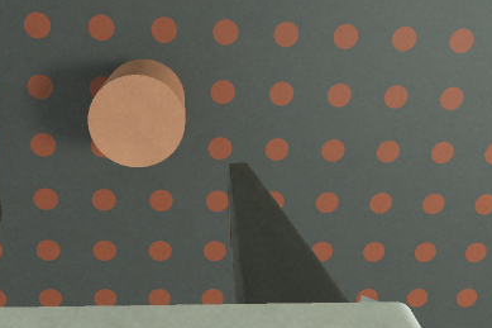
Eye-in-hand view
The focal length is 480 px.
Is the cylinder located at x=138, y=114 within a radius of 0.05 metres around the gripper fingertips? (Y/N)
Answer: N
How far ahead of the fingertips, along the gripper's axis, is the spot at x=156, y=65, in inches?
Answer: roughly 4.7 inches
